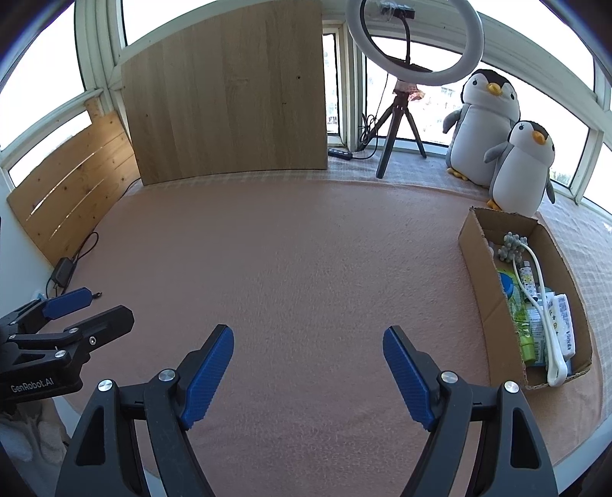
Seen from the camera, of pixel (285, 137) and pixel (234, 404) the further one is pixel (285, 137).
Seen from the camera, of pixel (365, 145) and pixel (234, 403) the further one is pixel (365, 145).
Seen from the camera, of pixel (213, 194) and pixel (492, 266) the further one is pixel (213, 194).
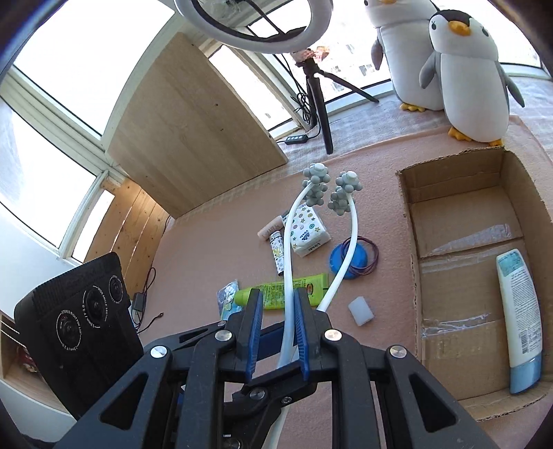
Seen from the camera, of pixel (297, 73) and pixel (367, 164) the further one is pixel (297, 73).
Seen from the camera, of pixel (278, 402) and pixel (175, 181) the further one is pixel (175, 181).
Seen from the camera, of pixel (229, 99) and pixel (222, 373) the further one is pixel (229, 99).
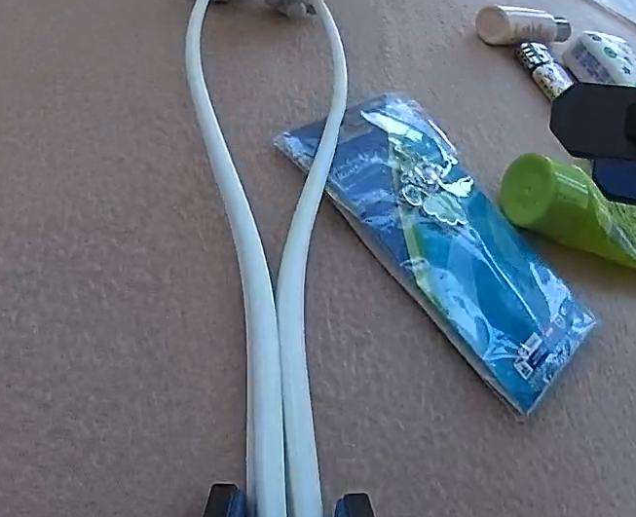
Seen from the camera, of pixel (505, 170) and pixel (626, 500) the further one is pixel (505, 170).
Seen from the camera, of pixel (2, 383) and pixel (460, 109) the further one is pixel (460, 109).
Seen from the camera, of pixel (185, 292) and pixel (325, 90) the further one is pixel (325, 90).
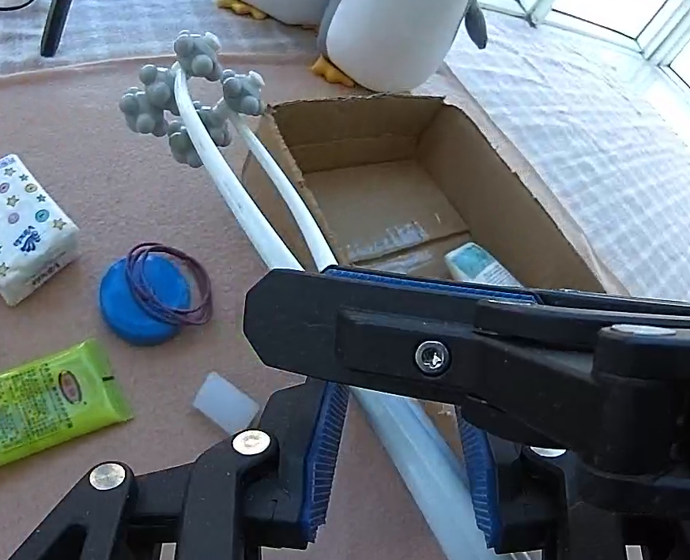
Seen from the camera, of pixel (118, 442) and pixel (310, 473) the further one is pixel (118, 442).
Seen from the camera, of pixel (441, 306) and pixel (262, 384) the further one is pixel (262, 384).
Seen from the camera, of pixel (575, 168) and pixel (96, 150) the further one is pixel (575, 168).
